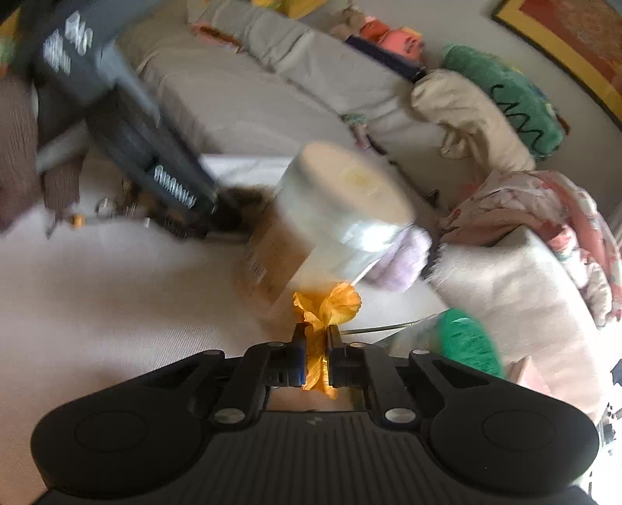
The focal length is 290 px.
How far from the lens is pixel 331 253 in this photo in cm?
14.2

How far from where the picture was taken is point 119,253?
154 millimetres

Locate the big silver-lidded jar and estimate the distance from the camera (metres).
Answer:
[331, 229], 0.135 metres

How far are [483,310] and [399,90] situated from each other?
32.48 inches

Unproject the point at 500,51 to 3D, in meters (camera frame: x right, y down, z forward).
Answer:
(0.710, -0.817, 0.714)

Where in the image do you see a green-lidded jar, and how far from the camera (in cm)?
[467,342], 14.2 cm

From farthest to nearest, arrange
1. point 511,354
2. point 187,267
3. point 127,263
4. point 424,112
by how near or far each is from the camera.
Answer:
point 424,112
point 511,354
point 187,267
point 127,263

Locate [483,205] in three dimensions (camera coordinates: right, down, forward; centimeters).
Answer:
(35.1, -12.2, 52.7)

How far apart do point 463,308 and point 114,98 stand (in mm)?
347

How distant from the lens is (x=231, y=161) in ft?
0.925

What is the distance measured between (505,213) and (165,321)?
56.5cm

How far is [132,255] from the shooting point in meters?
0.159

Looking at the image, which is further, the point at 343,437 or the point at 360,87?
the point at 360,87

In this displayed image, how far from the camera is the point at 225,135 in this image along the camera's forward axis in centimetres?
49.8

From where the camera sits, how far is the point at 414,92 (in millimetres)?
734

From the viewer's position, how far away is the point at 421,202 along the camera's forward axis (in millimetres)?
744

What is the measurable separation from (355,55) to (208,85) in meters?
0.577

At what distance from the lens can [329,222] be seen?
0.134 meters

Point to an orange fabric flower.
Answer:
[331, 307]

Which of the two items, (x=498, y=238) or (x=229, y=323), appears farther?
(x=498, y=238)
